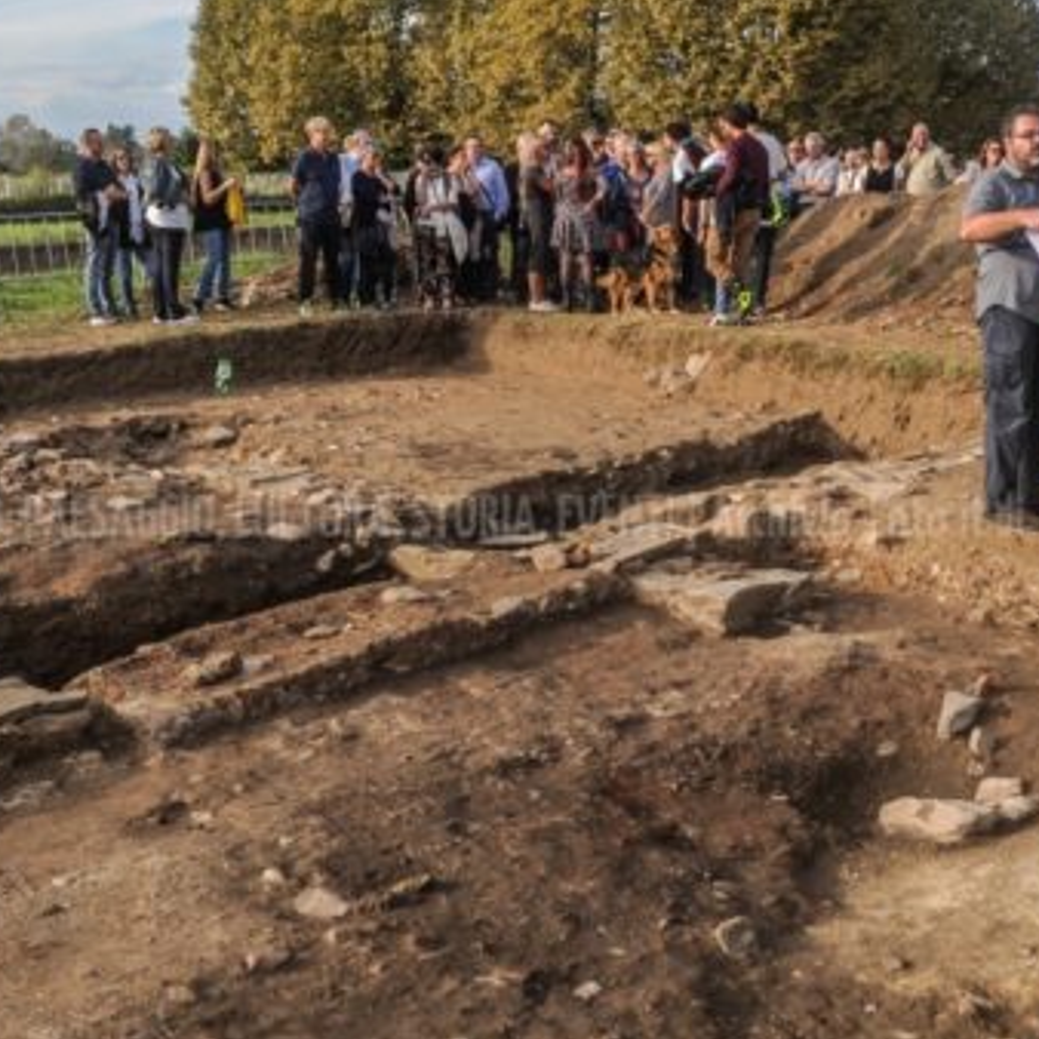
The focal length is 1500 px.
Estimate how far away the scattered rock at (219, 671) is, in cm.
643.8
